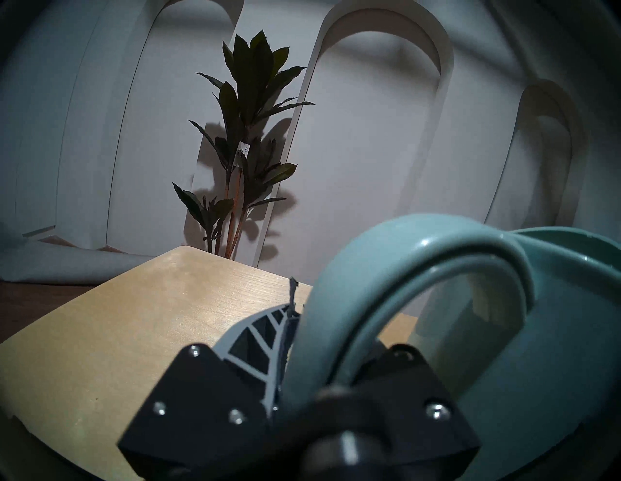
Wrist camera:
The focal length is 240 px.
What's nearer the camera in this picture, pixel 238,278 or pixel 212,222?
Pixel 238,278.

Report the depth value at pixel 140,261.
~136 cm.

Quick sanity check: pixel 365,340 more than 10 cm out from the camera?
No.

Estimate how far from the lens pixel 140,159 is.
~157 cm.

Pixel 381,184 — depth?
~151 cm.

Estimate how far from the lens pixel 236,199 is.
~127 cm.

